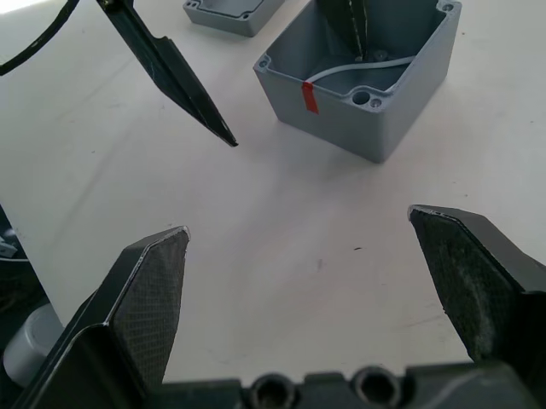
distance from pixel x=474, y=286 to pixel x=27, y=204 (cm): 29
nearer to lens (pixel x=420, y=141 / pixel x=27, y=204): pixel x=420, y=141
farther from camera (pixel x=474, y=286 vs pixel x=438, y=100): pixel x=438, y=100
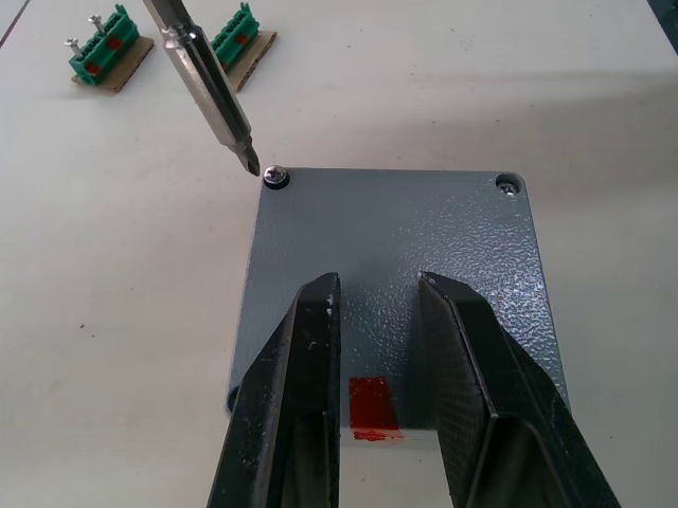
distance from pixel x=91, y=489 to pixel x=143, y=29 (cm): 25
nearer to lens (pixel x=447, y=39 / pixel x=97, y=307): pixel x=97, y=307
farther from camera (pixel x=143, y=29 vs pixel x=459, y=242): pixel x=143, y=29
